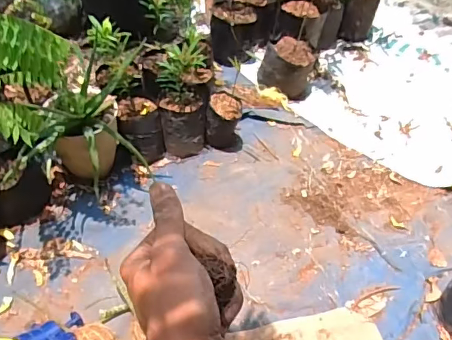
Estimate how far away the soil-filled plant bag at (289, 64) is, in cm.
150.5
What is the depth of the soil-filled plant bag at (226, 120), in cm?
129.1
